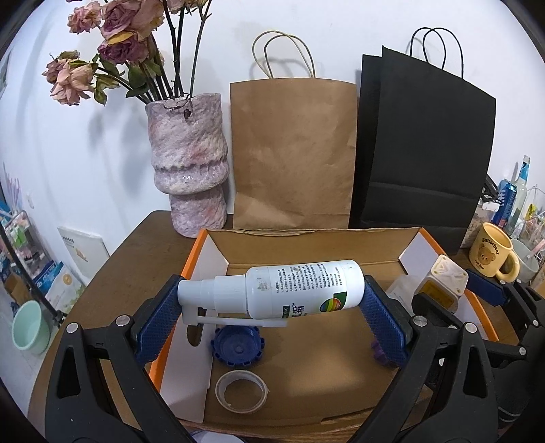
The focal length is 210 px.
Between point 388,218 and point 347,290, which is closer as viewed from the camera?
point 347,290

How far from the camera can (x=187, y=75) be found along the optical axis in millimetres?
304

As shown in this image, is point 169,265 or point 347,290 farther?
point 169,265

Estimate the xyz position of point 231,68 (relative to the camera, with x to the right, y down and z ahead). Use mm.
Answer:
(-69, -259, 297)

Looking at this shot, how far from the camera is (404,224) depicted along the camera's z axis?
11.43 inches

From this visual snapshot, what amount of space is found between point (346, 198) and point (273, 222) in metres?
0.13

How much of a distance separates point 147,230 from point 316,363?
0.38 meters

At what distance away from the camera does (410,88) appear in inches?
7.74

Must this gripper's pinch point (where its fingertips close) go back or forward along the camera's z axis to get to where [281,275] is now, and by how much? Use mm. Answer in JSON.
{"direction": "back", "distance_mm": 35}

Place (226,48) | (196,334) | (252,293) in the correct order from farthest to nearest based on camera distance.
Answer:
(226,48)
(196,334)
(252,293)

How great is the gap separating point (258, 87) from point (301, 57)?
0.10 meters

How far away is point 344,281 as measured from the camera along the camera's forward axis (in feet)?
0.31

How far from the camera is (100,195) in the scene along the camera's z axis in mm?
472

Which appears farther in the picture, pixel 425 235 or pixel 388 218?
pixel 388 218

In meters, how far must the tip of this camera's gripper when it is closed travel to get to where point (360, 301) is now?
0.06

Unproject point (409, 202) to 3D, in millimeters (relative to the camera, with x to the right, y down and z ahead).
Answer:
(213, -20, 273)

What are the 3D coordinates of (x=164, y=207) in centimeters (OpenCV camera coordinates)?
(-25.7, -2.0, 46.0)

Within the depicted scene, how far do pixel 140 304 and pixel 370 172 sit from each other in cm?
36.4

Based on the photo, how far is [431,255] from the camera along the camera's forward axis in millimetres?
231

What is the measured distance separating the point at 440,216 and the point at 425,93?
202mm

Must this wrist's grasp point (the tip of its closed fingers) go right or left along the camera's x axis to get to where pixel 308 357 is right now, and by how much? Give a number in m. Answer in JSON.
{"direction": "right", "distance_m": 0.039}

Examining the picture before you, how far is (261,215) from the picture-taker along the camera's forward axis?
0.36 m

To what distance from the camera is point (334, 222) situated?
1.106ft

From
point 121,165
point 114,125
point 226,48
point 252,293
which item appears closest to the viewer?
point 252,293

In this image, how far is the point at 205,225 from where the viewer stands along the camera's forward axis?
0.35m

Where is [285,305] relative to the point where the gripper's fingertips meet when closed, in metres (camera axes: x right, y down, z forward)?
(0.007, 0.006, -0.040)

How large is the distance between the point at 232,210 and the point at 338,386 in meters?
0.36
